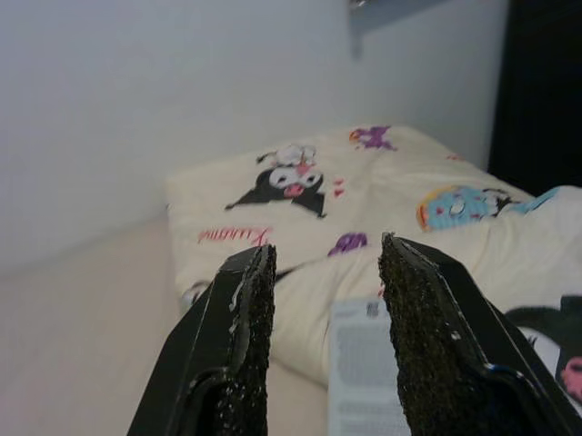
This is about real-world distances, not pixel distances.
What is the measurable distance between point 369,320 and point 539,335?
6.86 inches

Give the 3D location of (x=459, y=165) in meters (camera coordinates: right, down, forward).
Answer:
(0.357, -0.117, 0.788)

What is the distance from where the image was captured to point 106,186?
815 mm

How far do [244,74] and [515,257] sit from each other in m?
0.642

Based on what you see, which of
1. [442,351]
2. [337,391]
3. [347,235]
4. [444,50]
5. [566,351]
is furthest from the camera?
[444,50]

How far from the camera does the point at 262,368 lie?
8.0 cm

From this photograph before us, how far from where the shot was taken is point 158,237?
32.26 inches

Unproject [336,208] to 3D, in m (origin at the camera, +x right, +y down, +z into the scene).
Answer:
(0.085, -0.023, 0.719)

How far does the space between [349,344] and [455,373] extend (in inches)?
15.81

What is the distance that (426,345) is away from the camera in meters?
0.074

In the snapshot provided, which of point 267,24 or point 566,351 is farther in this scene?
point 267,24

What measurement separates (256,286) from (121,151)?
0.819 metres

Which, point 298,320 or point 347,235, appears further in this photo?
point 347,235

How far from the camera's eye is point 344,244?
2.028 feet

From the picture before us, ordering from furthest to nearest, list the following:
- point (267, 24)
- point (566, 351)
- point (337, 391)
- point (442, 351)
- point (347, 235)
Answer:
1. point (267, 24)
2. point (347, 235)
3. point (337, 391)
4. point (566, 351)
5. point (442, 351)

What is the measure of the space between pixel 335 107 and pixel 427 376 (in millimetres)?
913

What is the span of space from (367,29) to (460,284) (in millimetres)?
926

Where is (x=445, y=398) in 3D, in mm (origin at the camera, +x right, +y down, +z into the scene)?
(27, 32, 66)

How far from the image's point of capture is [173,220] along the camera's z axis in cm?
79.8

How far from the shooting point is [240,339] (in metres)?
0.067

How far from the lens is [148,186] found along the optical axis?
0.848 meters

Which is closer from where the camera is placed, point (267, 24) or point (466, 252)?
point (466, 252)

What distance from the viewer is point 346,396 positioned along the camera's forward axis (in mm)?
421
